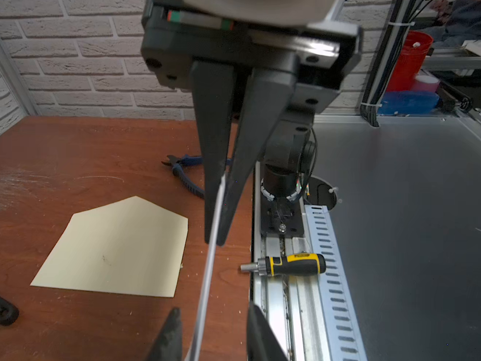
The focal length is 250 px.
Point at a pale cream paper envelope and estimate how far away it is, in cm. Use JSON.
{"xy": [118, 248], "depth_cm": 40.7}
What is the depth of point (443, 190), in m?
0.46
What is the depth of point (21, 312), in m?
0.34
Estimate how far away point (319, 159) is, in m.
0.55
